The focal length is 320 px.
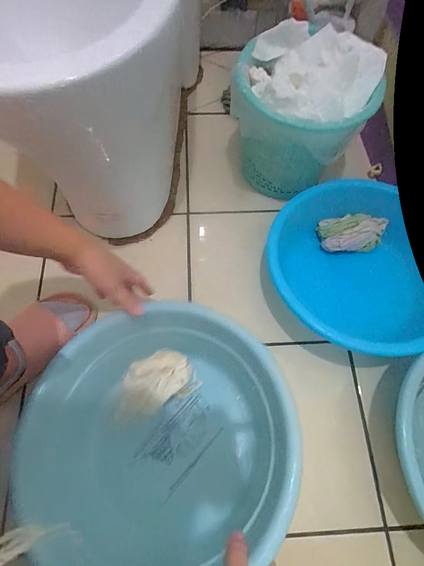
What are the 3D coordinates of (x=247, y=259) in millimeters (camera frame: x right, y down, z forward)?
(89, -59, 808)

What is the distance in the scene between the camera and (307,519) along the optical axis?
0.631 metres

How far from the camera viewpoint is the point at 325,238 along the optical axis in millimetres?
682

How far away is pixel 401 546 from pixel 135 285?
0.619 metres

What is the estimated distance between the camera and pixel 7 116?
0.384m

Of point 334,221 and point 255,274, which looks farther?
point 255,274

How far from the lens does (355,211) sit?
0.688m

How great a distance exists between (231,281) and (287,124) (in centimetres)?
39.9

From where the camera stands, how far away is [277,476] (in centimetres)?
42.0

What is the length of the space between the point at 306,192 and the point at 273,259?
15.7cm

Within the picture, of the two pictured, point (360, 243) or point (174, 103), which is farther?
point (174, 103)

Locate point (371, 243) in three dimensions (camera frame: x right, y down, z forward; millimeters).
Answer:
(335, -83, 679)

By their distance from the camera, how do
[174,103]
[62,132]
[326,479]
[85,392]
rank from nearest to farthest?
[62,132] → [85,392] → [326,479] → [174,103]

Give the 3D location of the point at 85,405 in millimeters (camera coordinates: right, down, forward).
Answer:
(-205, 200, 526)

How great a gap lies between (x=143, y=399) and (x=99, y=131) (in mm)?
407

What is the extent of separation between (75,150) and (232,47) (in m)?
0.716

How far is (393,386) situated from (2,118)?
0.796 m

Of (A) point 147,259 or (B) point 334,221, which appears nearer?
(B) point 334,221

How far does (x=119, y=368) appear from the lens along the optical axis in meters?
0.559

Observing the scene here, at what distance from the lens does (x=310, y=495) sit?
2.161 feet

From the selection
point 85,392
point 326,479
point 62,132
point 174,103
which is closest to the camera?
point 62,132

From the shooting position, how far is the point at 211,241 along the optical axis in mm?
784

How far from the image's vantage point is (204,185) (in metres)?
0.857
